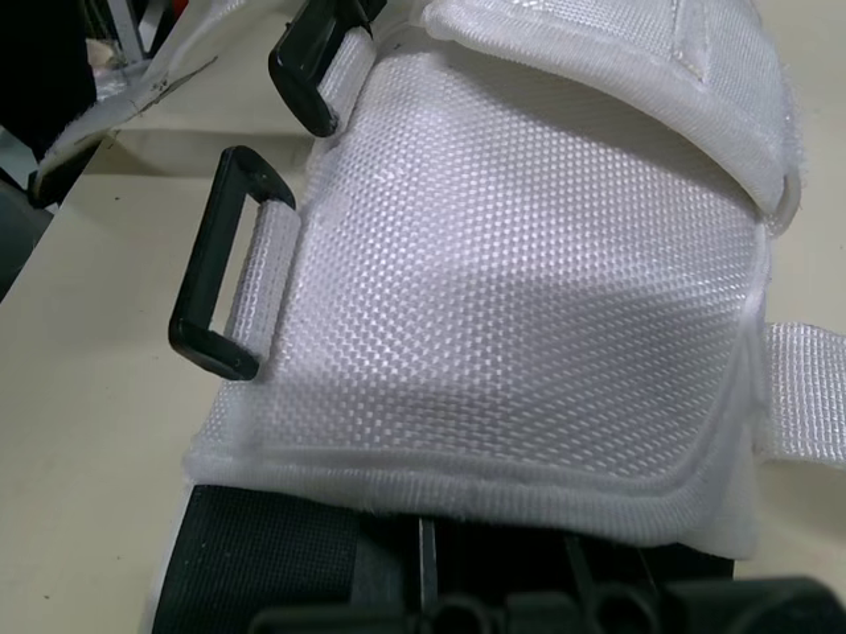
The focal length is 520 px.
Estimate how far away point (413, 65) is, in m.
0.085
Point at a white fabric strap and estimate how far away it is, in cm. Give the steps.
Location: (257, 303)
Edge pixels: (245, 347), (282, 202)
Span in the image = √((282 - 245)² + (347 - 202)²) = 150 px
Actual span ≈ 2.2 cm
Distance from the camera = focal length × actual span / span in the image = 520 × 2.2 / 150 = 7.6 cm
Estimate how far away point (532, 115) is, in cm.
7.8
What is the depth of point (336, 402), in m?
0.066
